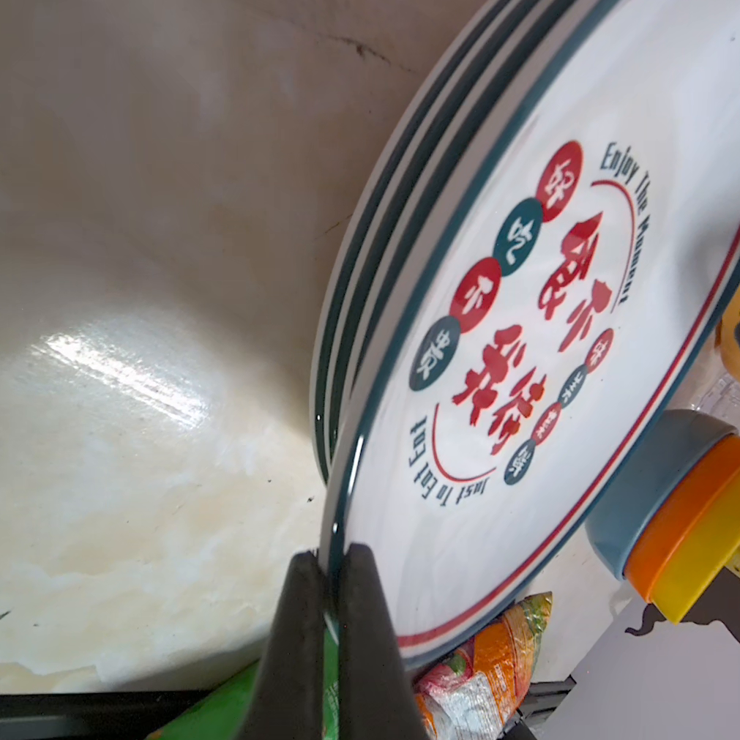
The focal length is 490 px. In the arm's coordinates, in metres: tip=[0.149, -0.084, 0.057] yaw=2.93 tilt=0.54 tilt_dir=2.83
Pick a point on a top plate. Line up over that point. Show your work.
Top plate: at (587, 241)
Going straight down, the gripper lands at: (214, 412)
Offset right in the image ≈ 0.105 m
Offset up in the image ≈ 0.036 m
Image right, in the arm's axes = (cos(yaw), sin(yaw)) = (cos(2.93), sin(2.93)) = (-0.978, 0.210)
Image up, in the arm's axes = (-sin(yaw), cos(yaw)) = (-0.210, -0.978)
Move = offset right × image right + offset up × image up = 0.105 × (-0.978, 0.210) + 0.036 × (-0.210, -0.978) = (-0.110, -0.013) m
Goal = tip + move = (0.149, -0.084) + (-0.110, -0.013) = (0.039, -0.097) m
Length of the move = √((-0.110)² + (-0.013)²) = 0.111 m
Already lined up (within 0.02 m)? 0.111 ≥ 0.02, so no
